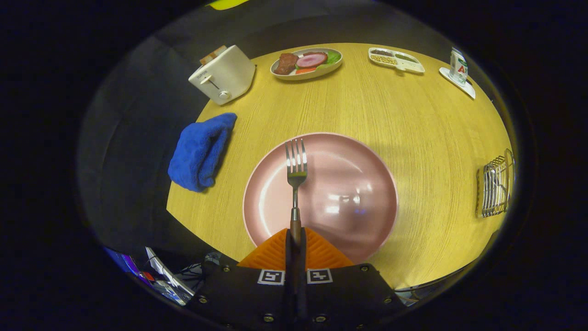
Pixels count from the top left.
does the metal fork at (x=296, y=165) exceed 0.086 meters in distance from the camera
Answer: Yep
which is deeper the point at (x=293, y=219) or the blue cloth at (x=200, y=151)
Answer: the blue cloth at (x=200, y=151)
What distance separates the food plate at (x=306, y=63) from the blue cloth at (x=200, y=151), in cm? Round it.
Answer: About 35 centimeters, straight-line.
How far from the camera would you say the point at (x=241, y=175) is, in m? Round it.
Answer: The point at (x=241, y=175) sits about 0.25 meters away.
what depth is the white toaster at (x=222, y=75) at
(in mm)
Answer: It's about 251 millimeters away.
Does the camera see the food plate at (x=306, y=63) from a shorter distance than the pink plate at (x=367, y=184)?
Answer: Nope
